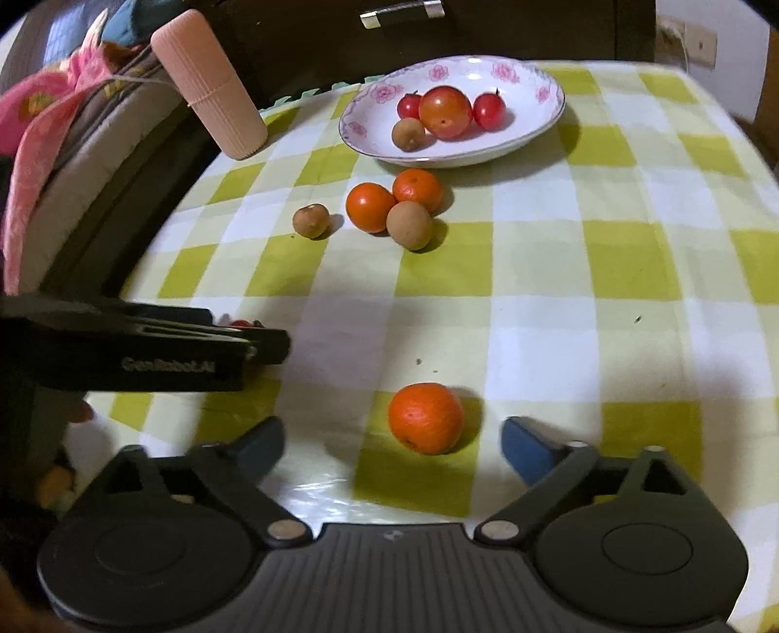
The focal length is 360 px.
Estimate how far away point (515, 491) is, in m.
0.139
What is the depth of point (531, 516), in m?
0.060
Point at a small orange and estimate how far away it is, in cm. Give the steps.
Location: (426, 423)
Edge pixels: (387, 419), (464, 419)
Apparent size = 464 - 387 = 77 px
True size ~ 3.2 cm
Depth = focal length * true size / apparent size = 360 * 3.2 / 77 = 15.0 cm
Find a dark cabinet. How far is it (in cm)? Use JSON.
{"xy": [438, 29], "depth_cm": 28.2}
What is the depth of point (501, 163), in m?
0.229
